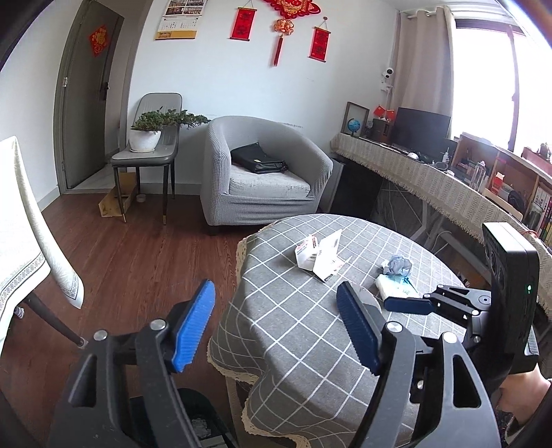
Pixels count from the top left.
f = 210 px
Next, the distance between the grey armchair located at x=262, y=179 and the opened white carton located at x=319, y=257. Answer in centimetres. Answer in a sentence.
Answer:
The real-world distance between the grey armchair located at x=262, y=179 and the opened white carton located at x=319, y=257 is approximately 88.5 centimetres.
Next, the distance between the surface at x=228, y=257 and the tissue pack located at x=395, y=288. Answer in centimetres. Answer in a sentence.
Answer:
The real-world distance between the surface at x=228, y=257 and the tissue pack located at x=395, y=288 is approximately 90.8 centimetres.
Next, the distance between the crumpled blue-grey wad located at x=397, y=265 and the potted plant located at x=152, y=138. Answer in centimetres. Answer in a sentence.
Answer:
The real-world distance between the crumpled blue-grey wad located at x=397, y=265 and the potted plant located at x=152, y=138 is approximately 135.4 centimetres.
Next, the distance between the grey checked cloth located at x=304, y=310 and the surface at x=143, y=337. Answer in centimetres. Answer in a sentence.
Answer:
The real-world distance between the grey checked cloth located at x=304, y=310 and the surface at x=143, y=337 is approximately 20.5 centimetres.
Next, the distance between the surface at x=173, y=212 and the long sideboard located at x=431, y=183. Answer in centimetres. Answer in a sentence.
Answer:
The real-world distance between the surface at x=173, y=212 and the long sideboard located at x=431, y=183 is approximately 159.2 centimetres.
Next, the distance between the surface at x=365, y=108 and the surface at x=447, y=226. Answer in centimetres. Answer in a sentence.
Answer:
The real-world distance between the surface at x=365, y=108 and the surface at x=447, y=226 is approximately 124.2 centimetres.
